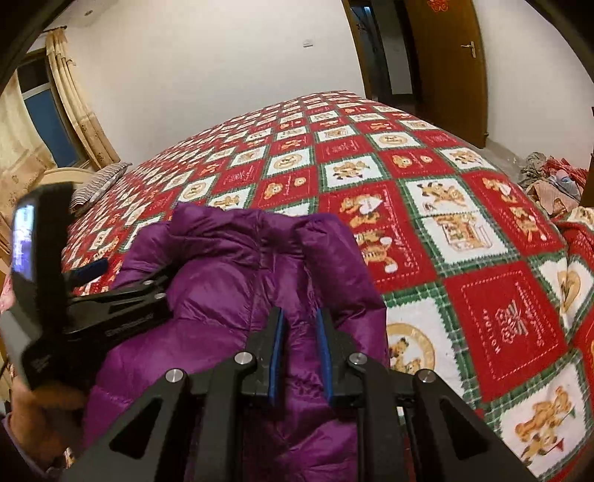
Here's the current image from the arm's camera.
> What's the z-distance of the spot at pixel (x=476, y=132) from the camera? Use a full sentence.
Relative to the camera, the spot at pixel (x=476, y=132) sits at a depth of 1389 millimeters.
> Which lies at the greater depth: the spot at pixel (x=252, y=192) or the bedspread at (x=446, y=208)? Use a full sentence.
Of the spot at pixel (x=252, y=192) and the bedspread at (x=446, y=208), the more distant from the viewpoint is the spot at pixel (x=252, y=192).
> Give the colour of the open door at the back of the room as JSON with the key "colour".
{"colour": "brown"}
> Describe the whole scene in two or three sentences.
A bedroom is seen through a wide-angle camera, with a large bed under a patterned red, white and green cover. A puffy purple garment is in front of the black gripper jaws, and another black device with a lit screen is held at the left. Behind the bed are white walls, a curtained window and an open brown door.
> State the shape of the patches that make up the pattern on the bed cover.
The patches are square.
